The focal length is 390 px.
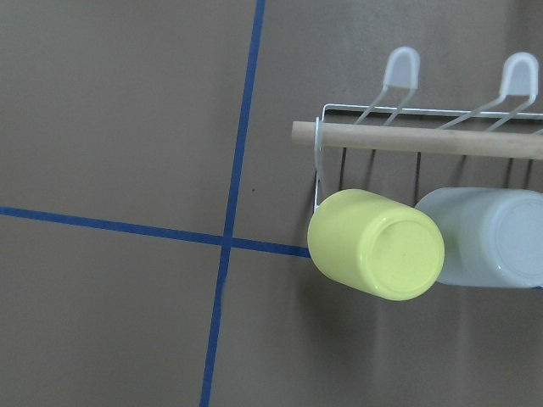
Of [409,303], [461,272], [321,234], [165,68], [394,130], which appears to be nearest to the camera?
[394,130]

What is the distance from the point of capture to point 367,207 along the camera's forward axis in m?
0.254

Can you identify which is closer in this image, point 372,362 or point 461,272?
point 461,272

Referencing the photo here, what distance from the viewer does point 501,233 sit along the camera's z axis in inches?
8.97

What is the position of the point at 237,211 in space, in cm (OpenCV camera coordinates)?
(-3.6, 1.0, 41.1)

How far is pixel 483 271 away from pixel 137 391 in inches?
14.22

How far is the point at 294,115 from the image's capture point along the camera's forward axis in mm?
408

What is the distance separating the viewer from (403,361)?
38.0cm

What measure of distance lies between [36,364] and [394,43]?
515mm

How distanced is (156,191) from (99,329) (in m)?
0.162

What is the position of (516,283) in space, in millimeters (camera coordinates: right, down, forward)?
(141, 47, 227)

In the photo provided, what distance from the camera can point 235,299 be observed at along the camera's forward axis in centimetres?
40.6

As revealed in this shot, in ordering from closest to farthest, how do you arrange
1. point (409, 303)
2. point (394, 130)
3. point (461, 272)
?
point (394, 130) < point (461, 272) < point (409, 303)

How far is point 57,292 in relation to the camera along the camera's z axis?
17.09 inches

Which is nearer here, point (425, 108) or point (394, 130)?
point (394, 130)

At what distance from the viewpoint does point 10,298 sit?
442mm

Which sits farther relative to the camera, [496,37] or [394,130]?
[496,37]

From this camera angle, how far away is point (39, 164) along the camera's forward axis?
0.446m

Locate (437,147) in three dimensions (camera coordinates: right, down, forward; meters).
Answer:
(0.092, -0.031, 0.220)

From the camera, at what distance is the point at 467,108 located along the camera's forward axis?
0.384 metres

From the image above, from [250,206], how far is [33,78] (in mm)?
297

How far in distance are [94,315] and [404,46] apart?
43.2 centimetres

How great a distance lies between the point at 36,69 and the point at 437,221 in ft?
1.511
